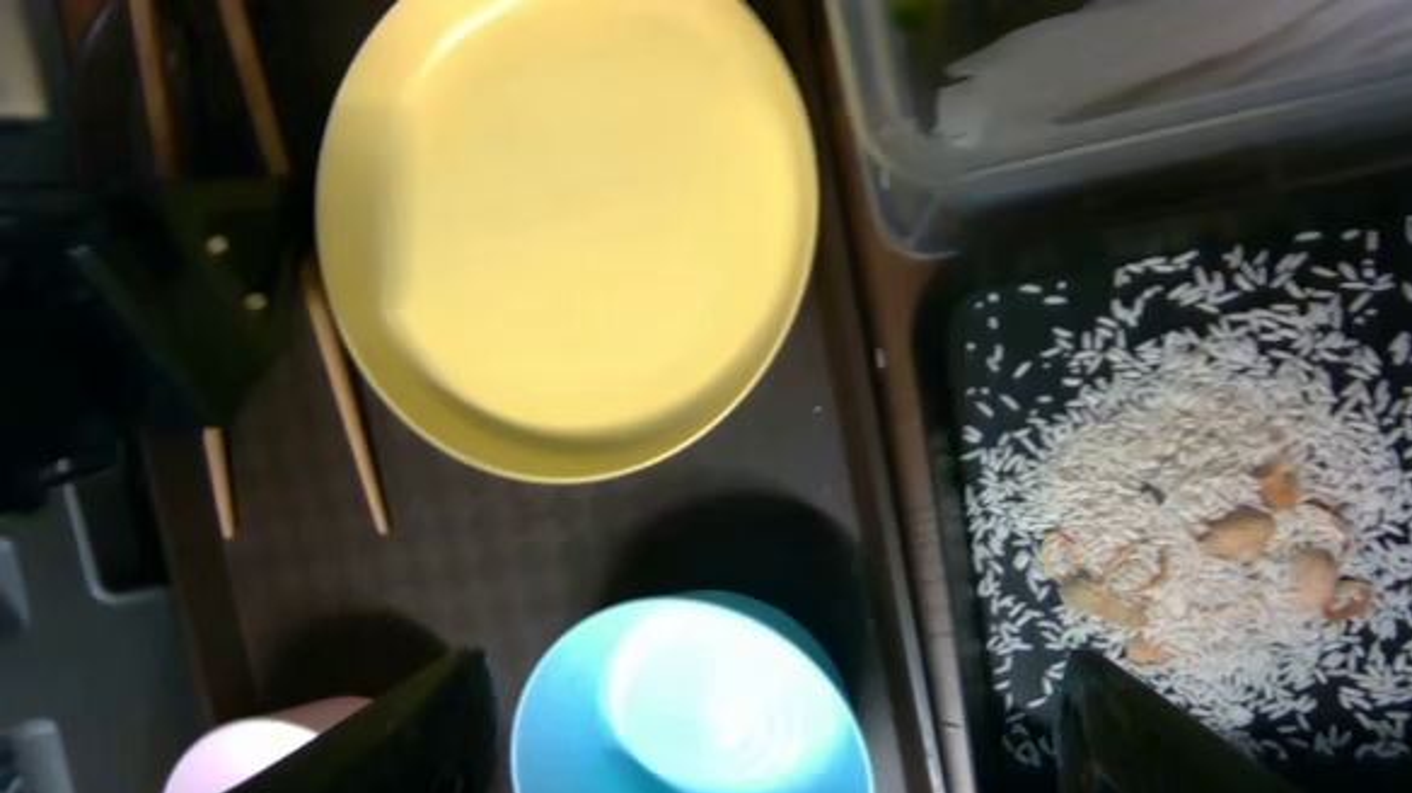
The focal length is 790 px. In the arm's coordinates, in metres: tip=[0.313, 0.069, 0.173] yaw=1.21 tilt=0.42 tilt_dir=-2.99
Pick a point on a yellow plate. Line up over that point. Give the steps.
Yellow plate: at (566, 172)
Spot straight below the gripper: (880, 499)
Gap right in the image: about -0.113 m
Gap up in the image: about 0.115 m
Image right, in the arm's axes = (cos(yaw), sin(yaw)) = (cos(1.21), sin(1.21)) = (0.353, 0.936)
Image up, in the arm's axes = (-sin(yaw), cos(yaw)) = (-0.936, 0.353)
Move = gap right * image right + gap up * image up = -0.113 * (0.353, 0.936) + 0.115 * (-0.936, 0.353) = (-0.148, -0.065) m
New position = tip + move = (0.313, 0.069) + (-0.148, -0.065) = (0.165, 0.004) m
Distance to move = sqrt((-0.148)^2 + (-0.065)^2) = 0.162 m
Lined up before moving (within 0.02 m)? 0.162 >= 0.02, so no
